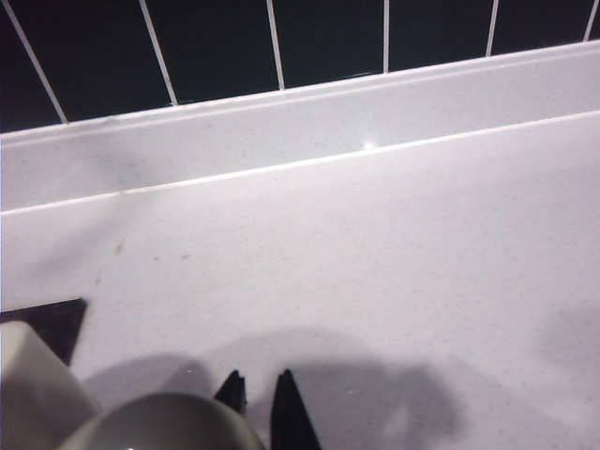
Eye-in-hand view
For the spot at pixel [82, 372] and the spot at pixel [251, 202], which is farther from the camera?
the spot at pixel [251, 202]
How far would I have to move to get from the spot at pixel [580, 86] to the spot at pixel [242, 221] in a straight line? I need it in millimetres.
277mm
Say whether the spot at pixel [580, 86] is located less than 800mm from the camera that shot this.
yes
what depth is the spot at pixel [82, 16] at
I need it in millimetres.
264mm
